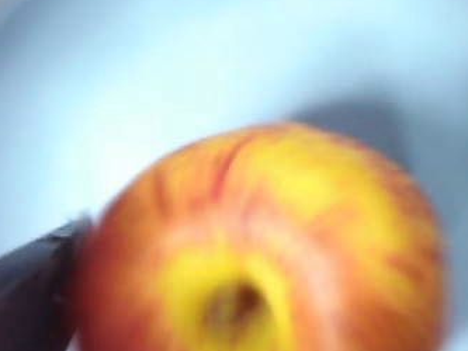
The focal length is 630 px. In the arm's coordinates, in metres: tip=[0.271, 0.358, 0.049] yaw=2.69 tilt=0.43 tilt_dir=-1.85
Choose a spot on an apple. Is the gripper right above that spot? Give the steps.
Apple: at (259, 289)
Spot straight below the gripper: (324, 263)
Offset right in the image ≈ -0.009 m
Offset up in the image ≈ 0.000 m
Image right, in the arm's axes = (cos(yaw), sin(yaw)) = (cos(2.69), sin(2.69)) = (-0.900, 0.436)
Image up, in the arm's axes = (-sin(yaw), cos(yaw)) = (-0.436, -0.900)
Move = offset right × image right + offset up × image up = -0.009 × (-0.900, 0.436) + 0.000 × (-0.436, -0.900) = (0.008, -0.004) m
Goal = tip + move = (0.271, 0.358) + (0.008, -0.004) = (0.279, 0.354) m
Distance to move = √(0.008² + (-0.004)²) = 0.009 m
Lined up (within 0.02 m)? 0.009 < 0.02, so yes
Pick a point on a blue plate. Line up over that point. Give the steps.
Blue plate: at (422, 0)
Spot straight below the gripper: (324, 263)
Offset right in the image ≈ 0.021 m
Offset up in the image ≈ 0.058 m
Image right, in the arm's axes = (cos(yaw), sin(yaw)) = (cos(2.69), sin(2.69)) = (-0.900, 0.436)
Image up, in the arm's axes = (-sin(yaw), cos(yaw)) = (-0.436, -0.900)
Move = offset right × image right + offset up × image up = 0.021 × (-0.900, 0.436) + 0.058 × (-0.436, -0.900) = (-0.044, -0.043) m
Goal = tip + move = (0.271, 0.358) + (-0.044, -0.043) = (0.227, 0.315) m
Distance to move = √((-0.044)² + (-0.043)²) = 0.062 m
Lined up before moving (within 0.02 m)? 0.062 ≥ 0.02, so no
